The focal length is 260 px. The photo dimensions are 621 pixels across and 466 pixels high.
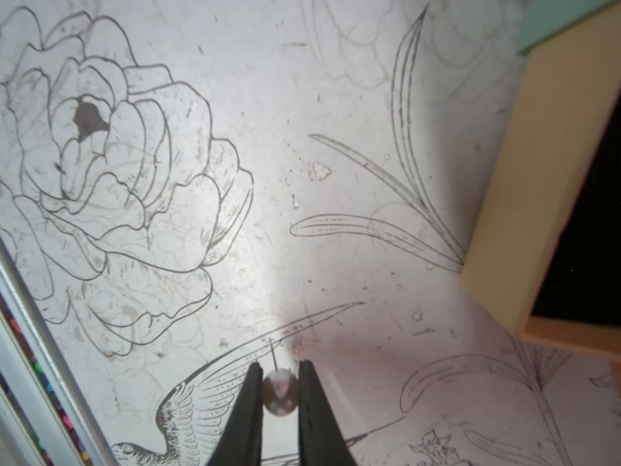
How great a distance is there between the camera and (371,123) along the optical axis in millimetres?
92

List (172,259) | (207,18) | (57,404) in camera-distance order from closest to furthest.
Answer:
(207,18) → (172,259) → (57,404)

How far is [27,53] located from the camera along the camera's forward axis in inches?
3.54

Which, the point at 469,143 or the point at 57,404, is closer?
the point at 469,143

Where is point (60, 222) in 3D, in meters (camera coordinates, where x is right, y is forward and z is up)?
(-0.114, 0.107, 0.004)

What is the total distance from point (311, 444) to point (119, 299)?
0.345ft

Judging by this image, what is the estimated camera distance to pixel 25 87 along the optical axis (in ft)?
0.306

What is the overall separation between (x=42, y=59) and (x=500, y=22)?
0.534ft

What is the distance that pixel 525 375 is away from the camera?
0.113 metres

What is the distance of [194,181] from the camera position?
0.100 meters

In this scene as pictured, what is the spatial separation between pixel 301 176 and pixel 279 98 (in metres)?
0.027

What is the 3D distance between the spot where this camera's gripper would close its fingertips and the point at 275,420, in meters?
0.047

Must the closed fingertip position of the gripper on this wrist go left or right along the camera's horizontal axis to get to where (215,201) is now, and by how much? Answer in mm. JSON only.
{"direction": "left", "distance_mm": 27}

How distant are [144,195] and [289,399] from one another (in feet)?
0.310

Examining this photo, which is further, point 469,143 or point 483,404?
point 483,404

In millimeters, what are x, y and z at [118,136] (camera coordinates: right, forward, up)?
(-77, 97, 36)

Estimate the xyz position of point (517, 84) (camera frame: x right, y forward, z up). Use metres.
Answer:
(0.063, 0.089, 0.043)

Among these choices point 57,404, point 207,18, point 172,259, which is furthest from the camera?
point 57,404

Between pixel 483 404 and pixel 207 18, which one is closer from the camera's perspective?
pixel 207 18

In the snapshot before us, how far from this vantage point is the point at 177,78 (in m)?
0.091

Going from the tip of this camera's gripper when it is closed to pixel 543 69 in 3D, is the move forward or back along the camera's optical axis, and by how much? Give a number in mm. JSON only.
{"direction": "back", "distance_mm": 17}

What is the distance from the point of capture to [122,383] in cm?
12.7

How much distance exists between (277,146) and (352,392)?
10.2cm

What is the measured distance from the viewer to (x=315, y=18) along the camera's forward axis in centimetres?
8.5

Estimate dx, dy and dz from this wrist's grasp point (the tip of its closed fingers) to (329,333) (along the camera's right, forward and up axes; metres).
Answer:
(0.018, 0.017, 0.010)

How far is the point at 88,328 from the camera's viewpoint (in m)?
0.120
